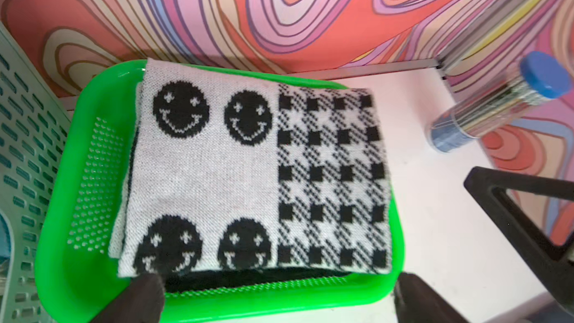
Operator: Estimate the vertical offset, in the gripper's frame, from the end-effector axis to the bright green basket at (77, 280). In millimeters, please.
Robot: Down by 139 mm
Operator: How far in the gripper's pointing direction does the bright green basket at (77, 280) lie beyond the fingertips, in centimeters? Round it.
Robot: 11 cm
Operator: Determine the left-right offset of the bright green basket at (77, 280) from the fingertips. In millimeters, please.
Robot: Left by 180 mm
